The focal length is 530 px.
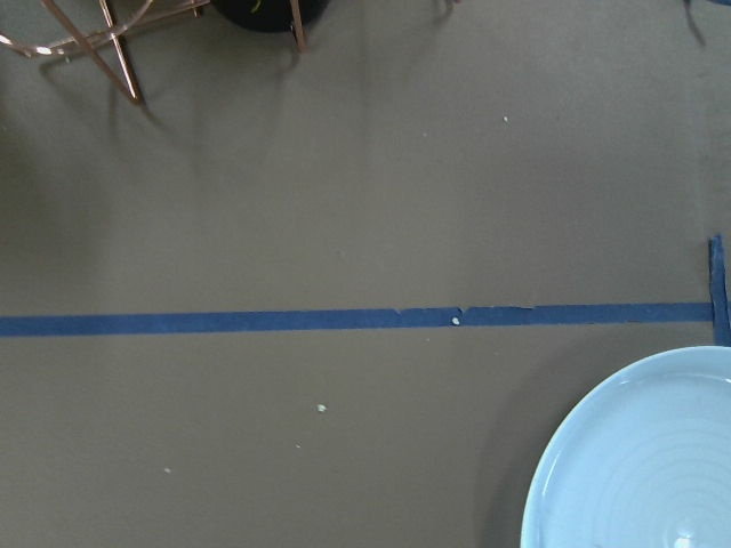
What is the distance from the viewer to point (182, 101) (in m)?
0.270

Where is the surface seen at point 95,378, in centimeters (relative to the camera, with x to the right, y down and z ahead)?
(-12.9, 4.9, 25.2)

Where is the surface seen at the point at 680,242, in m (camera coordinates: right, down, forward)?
(0.164, -0.018, 0.276)

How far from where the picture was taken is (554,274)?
270mm

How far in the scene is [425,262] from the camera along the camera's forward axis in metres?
0.268

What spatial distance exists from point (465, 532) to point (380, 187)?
0.568 ft

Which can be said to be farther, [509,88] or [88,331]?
[509,88]

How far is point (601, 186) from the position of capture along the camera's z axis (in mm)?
277

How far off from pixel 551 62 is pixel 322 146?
131 millimetres

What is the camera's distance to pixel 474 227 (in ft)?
0.889

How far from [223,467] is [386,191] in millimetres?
156

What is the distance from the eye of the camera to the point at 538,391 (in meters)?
0.263

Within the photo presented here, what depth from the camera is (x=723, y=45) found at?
11.48 inches

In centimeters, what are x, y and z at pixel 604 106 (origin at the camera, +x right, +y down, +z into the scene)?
(12.8, -9.1, 28.3)

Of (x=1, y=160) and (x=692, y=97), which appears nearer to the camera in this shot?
(x=1, y=160)

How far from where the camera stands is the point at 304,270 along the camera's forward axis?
264 mm

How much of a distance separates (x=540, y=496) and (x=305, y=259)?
15.9 centimetres

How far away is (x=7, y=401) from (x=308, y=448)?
14.4 cm

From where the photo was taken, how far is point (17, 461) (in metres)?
0.246

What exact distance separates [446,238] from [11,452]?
23.1 centimetres
